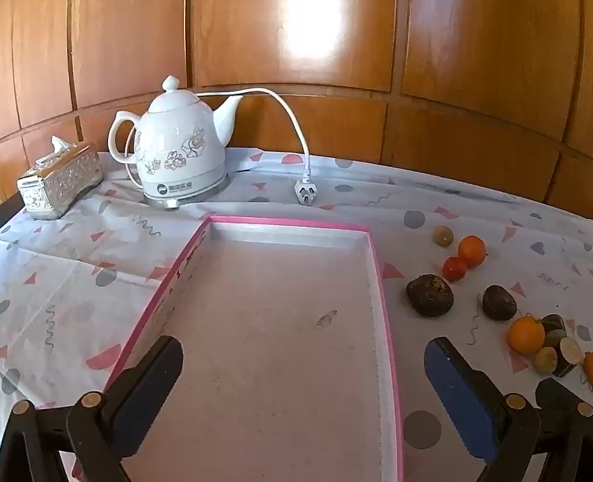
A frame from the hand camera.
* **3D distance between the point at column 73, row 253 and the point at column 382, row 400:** 41.3 cm
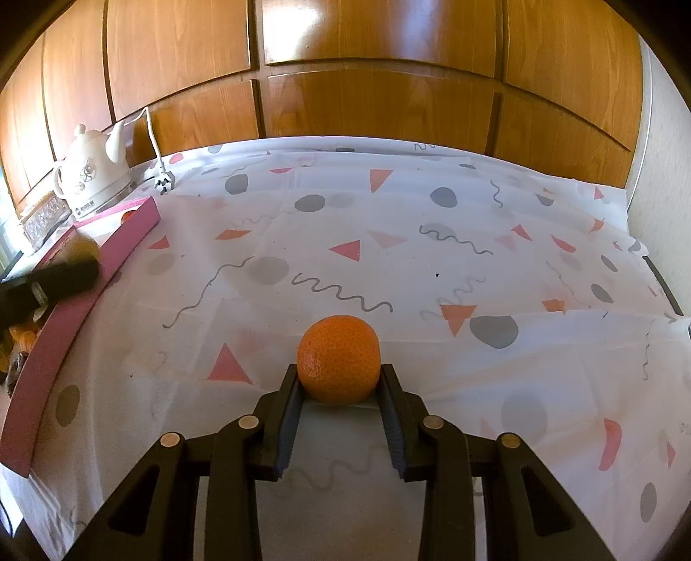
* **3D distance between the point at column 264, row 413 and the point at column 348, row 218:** 18.7 cm
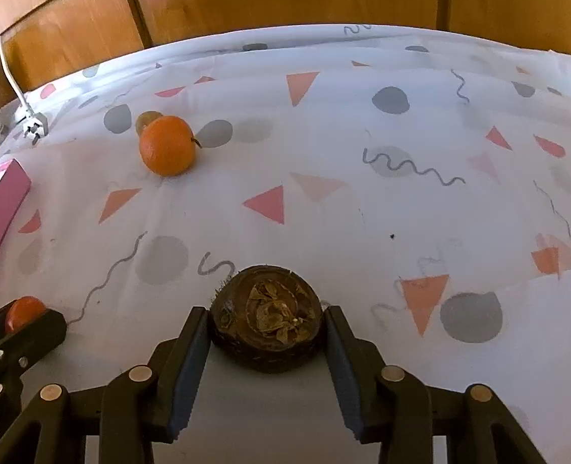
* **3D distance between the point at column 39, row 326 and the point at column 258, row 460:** 11.5 cm
